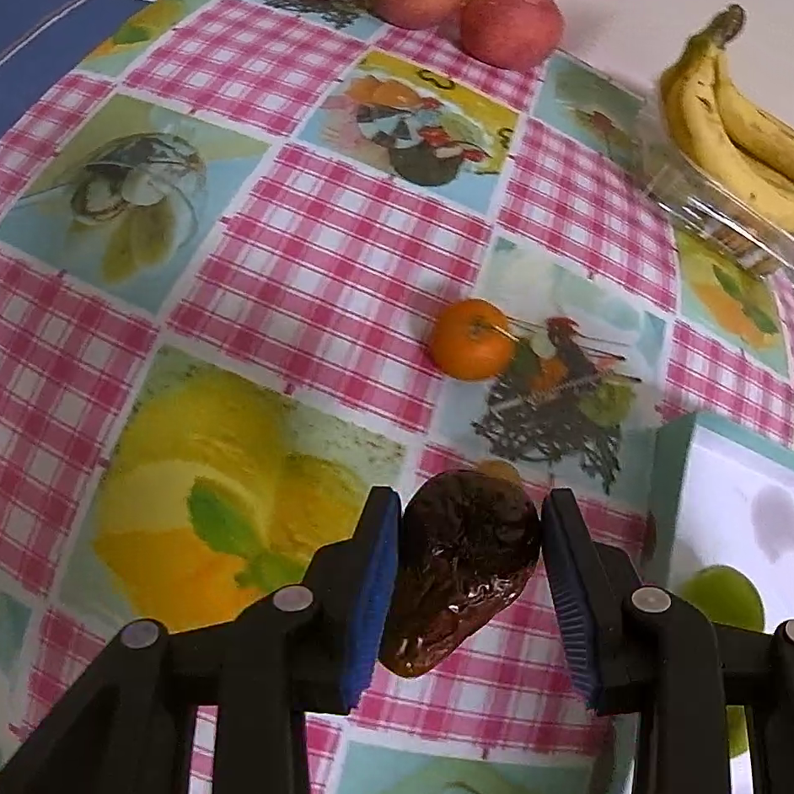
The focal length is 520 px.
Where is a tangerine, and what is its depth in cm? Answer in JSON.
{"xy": [472, 344], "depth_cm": 21.5}
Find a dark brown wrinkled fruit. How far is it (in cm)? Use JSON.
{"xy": [472, 527], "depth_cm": 11.2}
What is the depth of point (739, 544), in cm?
25.7
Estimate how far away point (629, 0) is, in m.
0.350
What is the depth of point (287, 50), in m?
0.277
